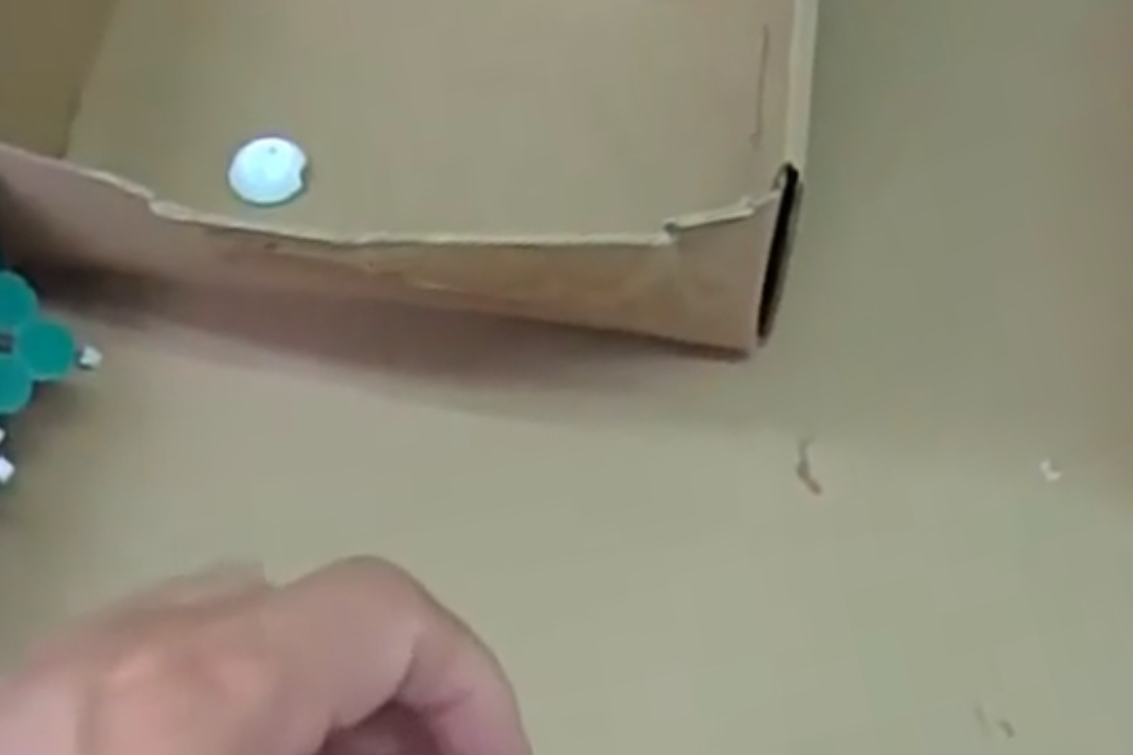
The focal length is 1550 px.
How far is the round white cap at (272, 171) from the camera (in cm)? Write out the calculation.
Edge pixels: (226, 172), (306, 172)
True span ≈ 2.2 cm
Span in the image = 306 - 226 = 80 px
Depth = focal length * true span / span in the image = 1550 * 2.2 / 80 = 42.6 cm
